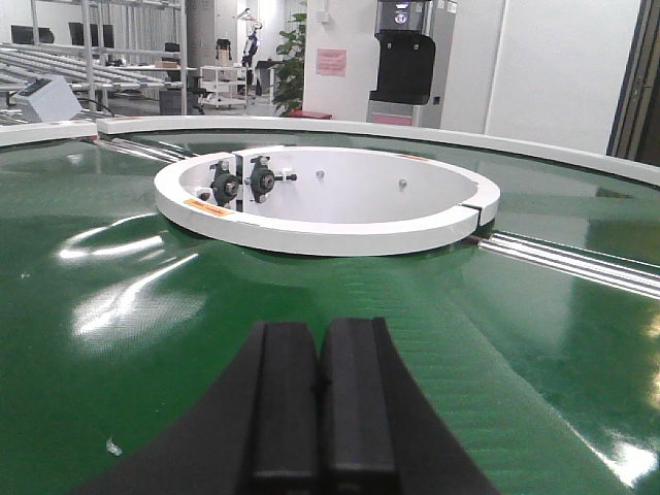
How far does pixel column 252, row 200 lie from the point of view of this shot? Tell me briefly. Pixel column 252, row 200 lies at roughly 110.2 centimetres from the camera.
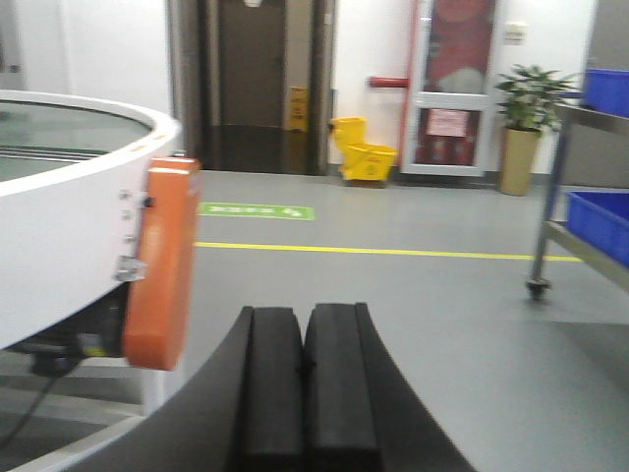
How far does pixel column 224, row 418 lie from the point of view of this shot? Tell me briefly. Pixel column 224, row 418 lies at roughly 8.2 centimetres from the camera.
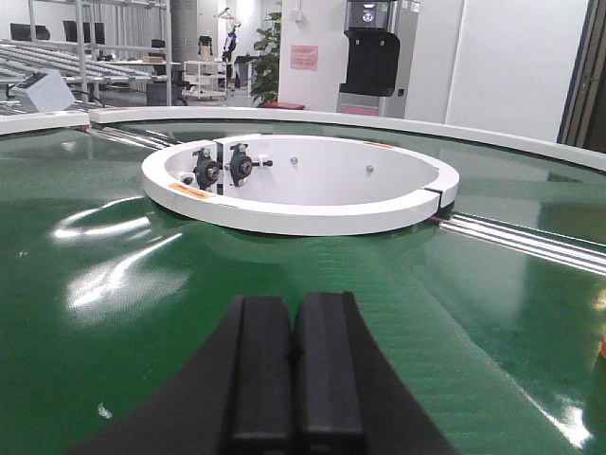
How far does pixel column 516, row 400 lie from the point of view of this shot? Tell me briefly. Pixel column 516, row 400 lies at roughly 36.1 centimetres from the camera.
